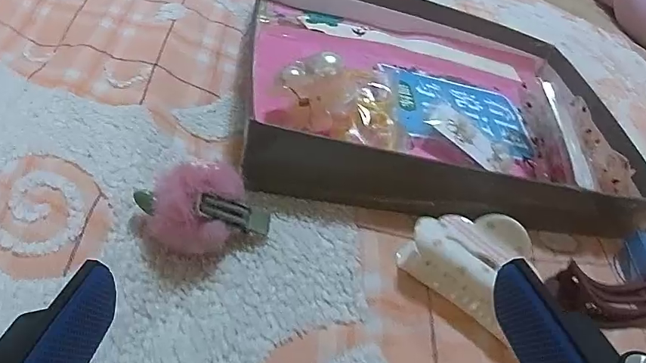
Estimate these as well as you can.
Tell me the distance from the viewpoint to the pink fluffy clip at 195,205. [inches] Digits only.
7

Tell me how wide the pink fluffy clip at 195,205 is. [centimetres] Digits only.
4

